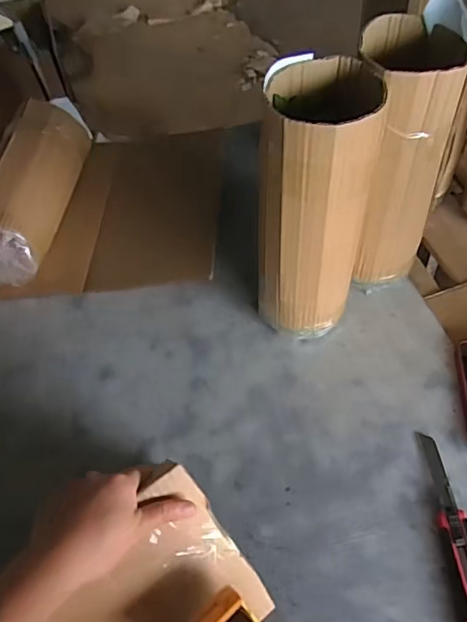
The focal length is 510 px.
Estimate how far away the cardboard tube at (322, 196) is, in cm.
60.3
